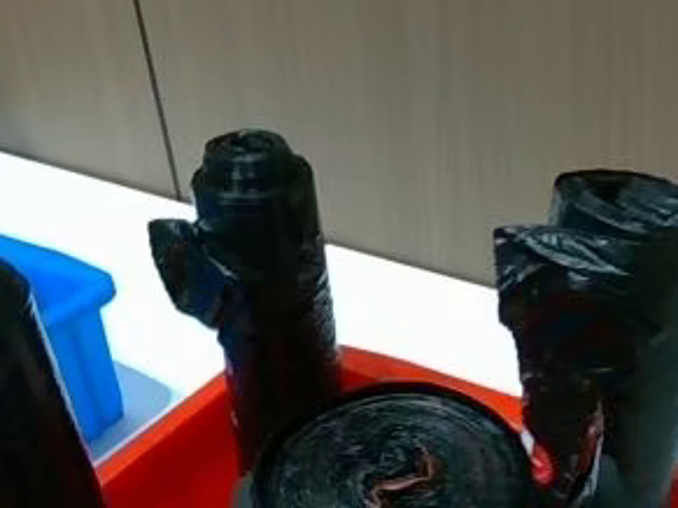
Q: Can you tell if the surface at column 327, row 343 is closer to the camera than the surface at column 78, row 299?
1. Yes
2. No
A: 1
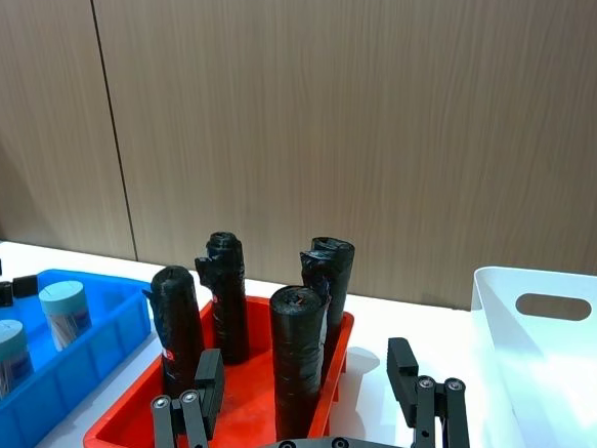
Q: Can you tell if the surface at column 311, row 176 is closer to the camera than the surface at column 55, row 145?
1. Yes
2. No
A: 1
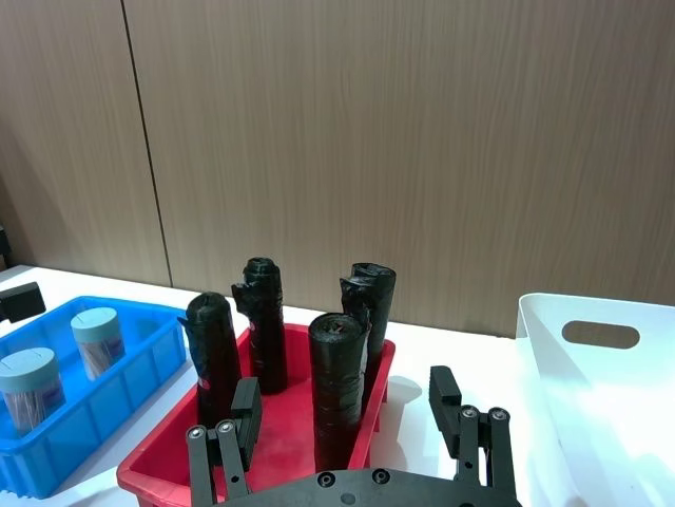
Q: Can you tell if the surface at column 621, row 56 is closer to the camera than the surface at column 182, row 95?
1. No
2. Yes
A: 2
